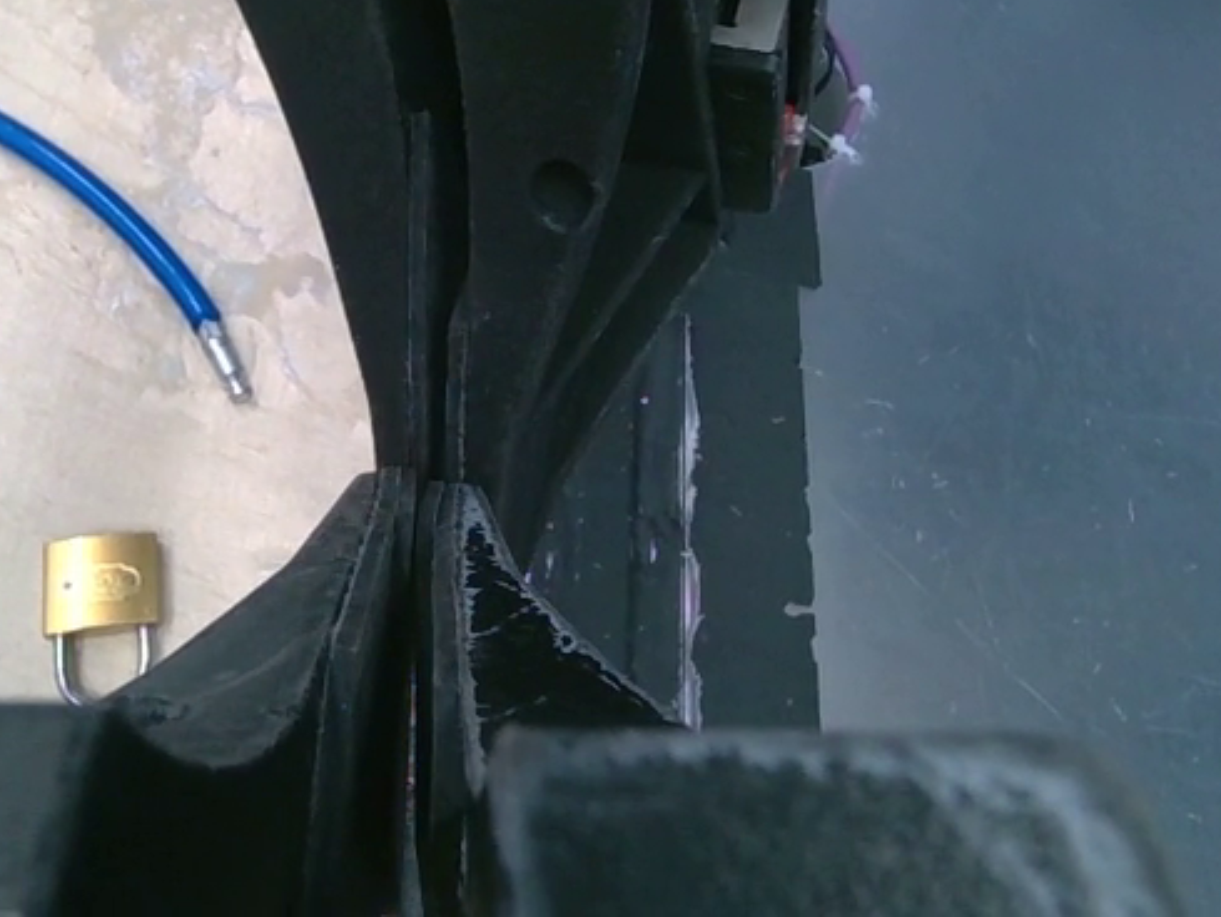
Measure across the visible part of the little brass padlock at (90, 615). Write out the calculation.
Actual size: about 3.8 cm
Opposite edges: (43, 615), (163, 615)
Size in the image = 163 - 43 = 120 px
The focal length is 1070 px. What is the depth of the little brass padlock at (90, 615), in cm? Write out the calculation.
Depth = focal length * actual size / size in the image = 1070 * 3.8 / 120 = 33.9 cm
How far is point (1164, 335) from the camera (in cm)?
49.8
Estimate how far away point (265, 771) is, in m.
0.051
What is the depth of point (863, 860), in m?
0.031
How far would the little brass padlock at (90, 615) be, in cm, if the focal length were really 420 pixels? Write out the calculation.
Depth = focal length * actual size / size in the image = 420 * 3.8 / 120 = 13.3 cm
